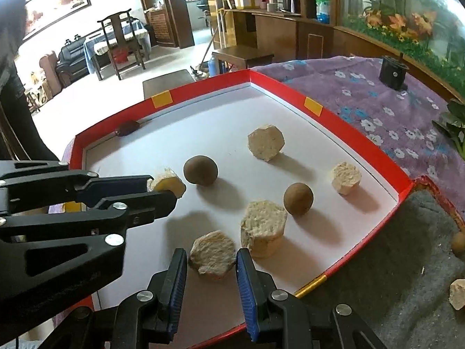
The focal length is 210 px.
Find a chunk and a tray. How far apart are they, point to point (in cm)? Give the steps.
Chunk: at (213, 255), depth: about 11.1 cm
Tray: at (375, 154), depth: about 14.4 cm
Offset across the image: about 16.3 cm
Depth offset = 14.4 - 11.1 = 3.3 cm
Total distance = sqrt(offset across the image^2 + depth offset^2) = sqrt(16.3^2 + 3.3^2) = 16.6 cm
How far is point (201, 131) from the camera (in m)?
0.220
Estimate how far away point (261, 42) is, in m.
1.259
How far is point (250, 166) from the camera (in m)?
0.178
